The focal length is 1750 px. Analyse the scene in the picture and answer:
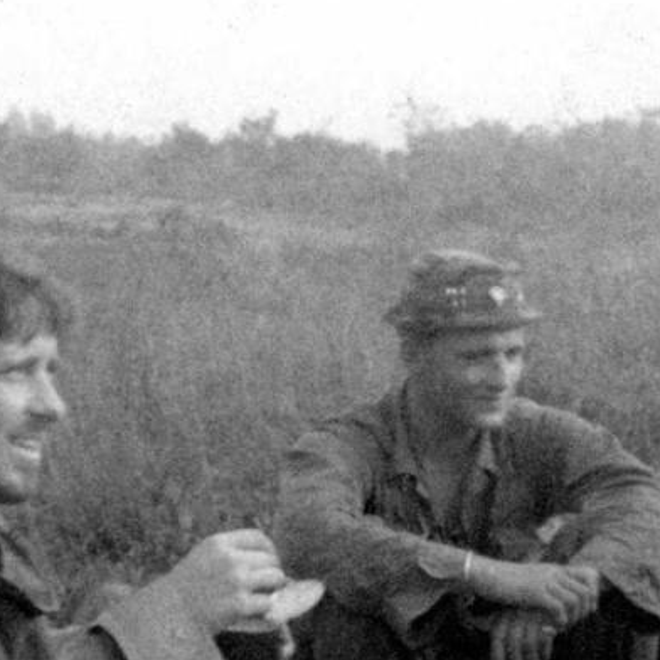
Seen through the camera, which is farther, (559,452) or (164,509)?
(164,509)

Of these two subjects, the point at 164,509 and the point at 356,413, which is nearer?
the point at 356,413

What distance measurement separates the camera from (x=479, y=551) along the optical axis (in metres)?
4.41

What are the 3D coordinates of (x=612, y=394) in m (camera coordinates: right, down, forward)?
(1.10, 0.25, 6.80)

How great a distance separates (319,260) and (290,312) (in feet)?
2.84

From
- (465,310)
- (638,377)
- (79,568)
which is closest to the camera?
(465,310)

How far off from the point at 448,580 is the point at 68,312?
1.13 metres

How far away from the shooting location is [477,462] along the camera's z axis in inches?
174

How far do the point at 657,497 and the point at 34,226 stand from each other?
360 cm

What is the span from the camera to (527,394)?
23.2ft

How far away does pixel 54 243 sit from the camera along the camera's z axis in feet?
23.2

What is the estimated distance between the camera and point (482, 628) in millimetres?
3951

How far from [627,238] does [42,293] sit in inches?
259

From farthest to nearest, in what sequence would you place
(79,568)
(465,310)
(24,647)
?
(79,568) → (465,310) → (24,647)

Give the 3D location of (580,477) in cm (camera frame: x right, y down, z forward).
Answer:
(62, 37, 434)

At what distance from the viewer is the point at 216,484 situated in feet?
20.4

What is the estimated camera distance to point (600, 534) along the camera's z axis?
408 centimetres

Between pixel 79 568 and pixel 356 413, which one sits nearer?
pixel 356 413

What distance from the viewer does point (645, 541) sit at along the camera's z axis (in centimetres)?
405

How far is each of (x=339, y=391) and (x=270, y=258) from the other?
1.46m

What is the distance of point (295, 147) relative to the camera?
8833mm

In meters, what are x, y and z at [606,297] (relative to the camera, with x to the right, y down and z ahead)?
(1.25, -0.15, 7.87)

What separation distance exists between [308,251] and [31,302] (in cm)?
511
